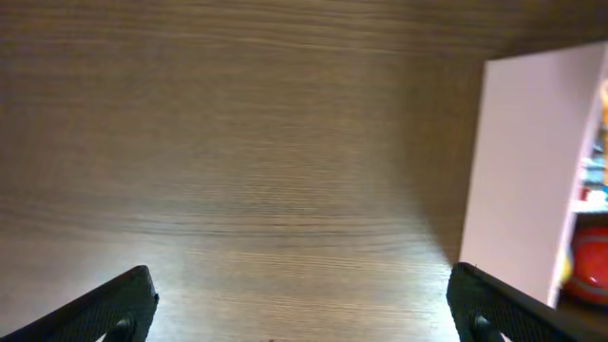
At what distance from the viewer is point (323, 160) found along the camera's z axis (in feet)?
0.862

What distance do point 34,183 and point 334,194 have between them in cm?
27.2

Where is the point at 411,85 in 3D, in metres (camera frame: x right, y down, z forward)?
(0.085, -0.069, 0.246)

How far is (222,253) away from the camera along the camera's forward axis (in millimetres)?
286

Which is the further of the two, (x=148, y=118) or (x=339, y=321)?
(x=339, y=321)

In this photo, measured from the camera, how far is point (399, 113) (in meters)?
0.251

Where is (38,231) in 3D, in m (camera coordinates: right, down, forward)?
(-0.253, 0.056, 0.289)

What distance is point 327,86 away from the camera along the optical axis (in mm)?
248

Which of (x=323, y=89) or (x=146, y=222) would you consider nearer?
(x=323, y=89)

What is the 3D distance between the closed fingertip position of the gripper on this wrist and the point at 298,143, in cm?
17.5

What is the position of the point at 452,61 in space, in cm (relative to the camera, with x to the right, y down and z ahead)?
(11.6, -8.7, 24.0)

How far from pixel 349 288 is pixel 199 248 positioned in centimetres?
14.5

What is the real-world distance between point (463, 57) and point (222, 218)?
24.0 cm

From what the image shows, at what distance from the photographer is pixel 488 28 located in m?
0.232

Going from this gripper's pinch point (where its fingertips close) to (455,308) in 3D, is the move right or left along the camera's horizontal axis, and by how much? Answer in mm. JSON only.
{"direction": "right", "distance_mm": 46}

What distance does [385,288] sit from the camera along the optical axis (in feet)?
0.946

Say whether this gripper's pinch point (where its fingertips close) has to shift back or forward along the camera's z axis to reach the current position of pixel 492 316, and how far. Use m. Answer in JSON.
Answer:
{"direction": "back", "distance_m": 0.021}

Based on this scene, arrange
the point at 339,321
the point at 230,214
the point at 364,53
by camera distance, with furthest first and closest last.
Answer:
the point at 339,321, the point at 230,214, the point at 364,53

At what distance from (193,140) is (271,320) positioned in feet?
0.617

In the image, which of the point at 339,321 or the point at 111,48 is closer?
the point at 111,48

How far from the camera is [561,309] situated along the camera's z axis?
0.230 metres

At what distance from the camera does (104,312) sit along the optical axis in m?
0.072

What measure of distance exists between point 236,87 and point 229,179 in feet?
0.255

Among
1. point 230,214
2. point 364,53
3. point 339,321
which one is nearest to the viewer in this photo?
point 364,53

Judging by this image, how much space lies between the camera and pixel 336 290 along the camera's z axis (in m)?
0.291

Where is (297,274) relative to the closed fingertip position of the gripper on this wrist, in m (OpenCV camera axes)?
(-0.006, 0.062, 0.193)

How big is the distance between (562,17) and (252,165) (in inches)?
10.38
